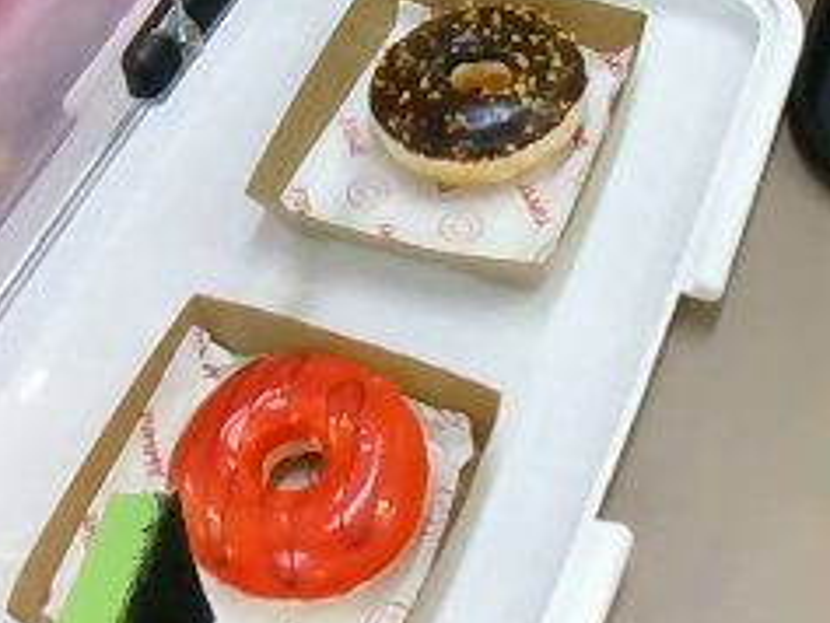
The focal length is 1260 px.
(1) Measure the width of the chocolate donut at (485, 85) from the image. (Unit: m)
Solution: I'd estimate 0.091 metres.
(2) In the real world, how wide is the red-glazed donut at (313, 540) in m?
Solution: I'd say 0.090 metres.
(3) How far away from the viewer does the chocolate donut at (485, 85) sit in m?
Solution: 0.536 metres or so.
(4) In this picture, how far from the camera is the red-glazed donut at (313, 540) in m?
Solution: It's roughly 0.404 metres from the lens.
